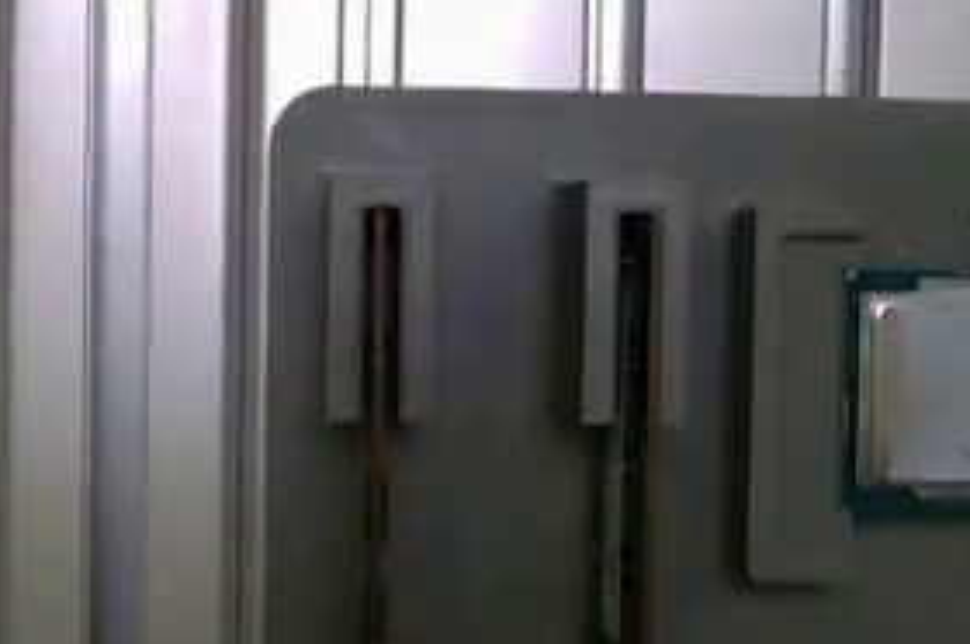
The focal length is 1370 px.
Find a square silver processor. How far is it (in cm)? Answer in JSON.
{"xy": [961, 358], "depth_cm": 20.6}
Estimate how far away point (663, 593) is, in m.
0.21
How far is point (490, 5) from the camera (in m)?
0.22
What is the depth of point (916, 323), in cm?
20.5
